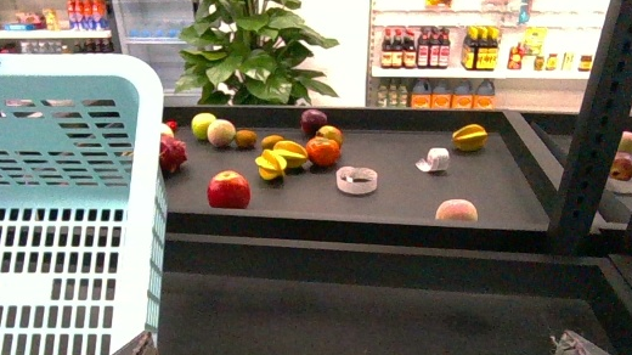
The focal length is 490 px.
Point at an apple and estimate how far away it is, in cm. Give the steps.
Location: (229, 186)
Endpoints: (207, 189), (249, 189)
Size in the image = 249 − 207 = 42 px
Actual size ≈ 9.2 cm
Distance = focal length × actual size ÷ size in the image = 490 × 9.2 ÷ 42 = 107.3 cm
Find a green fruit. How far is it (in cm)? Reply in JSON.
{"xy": [199, 124], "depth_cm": 146.9}
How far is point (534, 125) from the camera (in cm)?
142.9
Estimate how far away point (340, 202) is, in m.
1.101
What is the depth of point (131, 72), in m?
0.324
